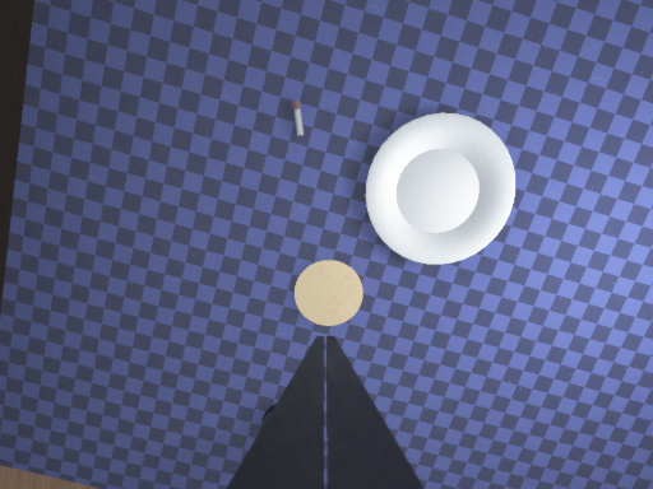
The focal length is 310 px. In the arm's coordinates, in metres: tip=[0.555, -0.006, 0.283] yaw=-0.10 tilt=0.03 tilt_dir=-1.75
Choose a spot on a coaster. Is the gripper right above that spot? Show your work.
Coaster: pixel (328, 292)
Where the gripper would land: (326, 241)
Offset right in the image ≈ 0.004 m
Offset up in the image ≈ -0.077 m
Image right, in the arm's axes = (cos(yaw), sin(yaw)) = (cos(-0.10), sin(-0.10)) = (0.995, -0.100)
Image up, in the arm's axes = (-sin(yaw), cos(yaw)) = (0.100, 0.995)
Move = offset right × image right + offset up × image up = 0.004 × (0.995, -0.100) + (-0.077) × (0.100, 0.995) = (-0.004, -0.077) m
Goal = tip + move = (0.555, -0.006) + (-0.004, -0.077) = (0.551, -0.083) m
Distance to move = √((-0.004)² + (-0.077)²) = 0.077 m
Lined up (within 0.02 m)? 0.077 ≥ 0.02, so no
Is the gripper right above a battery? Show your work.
Battery: pixel (297, 117)
Where the gripper would land: (326, 241)
Offset right in the image ≈ -0.038 m
Offset up in the image ≈ 0.173 m
Image right, in the arm's axes = (cos(yaw), sin(yaw)) = (cos(-0.10), sin(-0.10)) = (0.995, -0.100)
Image up, in the arm's axes = (-sin(yaw), cos(yaw)) = (0.100, 0.995)
Move = offset right × image right + offset up × image up = -0.038 × (0.995, -0.100) + 0.173 × (0.100, 0.995) = (-0.021, 0.176) m
Goal = tip + move = (0.555, -0.006) + (-0.021, 0.176) = (0.534, 0.170) m
Distance to move = √((-0.021)² + 0.176²) = 0.177 m
Lined up (within 0.02 m)? 0.177 ≥ 0.02, so no
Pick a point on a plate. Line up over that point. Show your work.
Plate: pixel (440, 189)
Where the gripper would land: (326, 241)
Offset right in the image ≈ 0.164 m
Offset up in the image ≈ 0.078 m
Image right, in the arm's axes = (cos(yaw), sin(yaw)) = (cos(-0.10), sin(-0.10)) = (0.995, -0.100)
Image up, in the arm's axes = (-sin(yaw), cos(yaw)) = (0.100, 0.995)
Move = offset right × image right + offset up × image up = 0.164 × (0.995, -0.100) + 0.078 × (0.100, 0.995) = (0.171, 0.061) m
Goal = tip + move = (0.555, -0.006) + (0.171, 0.061) = (0.726, 0.055) m
Distance to move = √(0.171² + 0.061²) = 0.182 m
Already lined up (within 0.02 m)? 0.182 ≥ 0.02, so no
